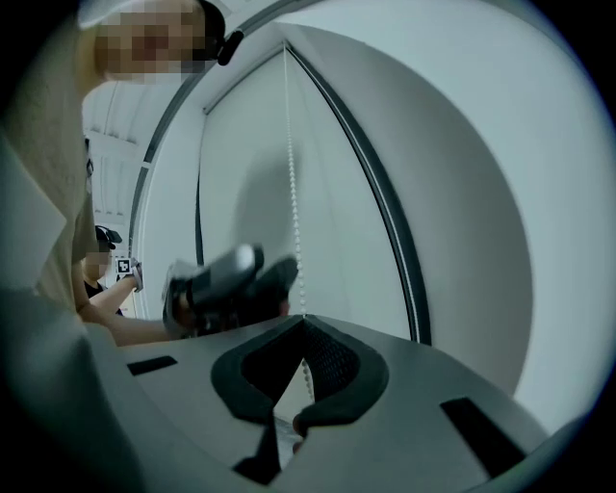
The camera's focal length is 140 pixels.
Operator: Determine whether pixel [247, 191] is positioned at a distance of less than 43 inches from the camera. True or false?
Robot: True
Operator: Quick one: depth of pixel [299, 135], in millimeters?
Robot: It's 380 millimeters away.
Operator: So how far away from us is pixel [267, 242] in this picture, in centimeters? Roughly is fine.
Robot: That's 41 centimeters.
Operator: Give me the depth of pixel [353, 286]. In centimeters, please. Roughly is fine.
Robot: It's 30 centimeters away.
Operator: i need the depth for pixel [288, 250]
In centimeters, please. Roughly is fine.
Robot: I'd say 38 centimeters.
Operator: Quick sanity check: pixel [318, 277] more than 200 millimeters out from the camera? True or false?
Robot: True
